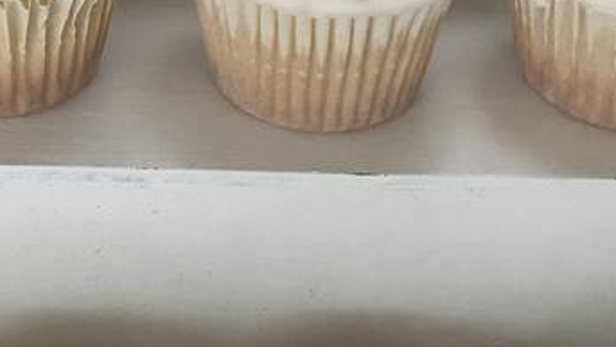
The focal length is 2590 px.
depth from camera for the spot at (331, 169) Its depth is about 0.629 m.
What distance separates the white cupcake liner at (316, 58) from the camera? Approximately 0.622 m.
Find the distance between the spot at (255, 96) and the camera. 0.640 m from the camera.
Please determine how far apart the white cupcake liner at (316, 58) and the spot at (455, 62) are. It's about 0.062 m.
In this image, is the spot at (455, 62) over 1 m away from the camera? True or false? false
the depth at the spot at (146, 18)? Looks like 0.686 m.
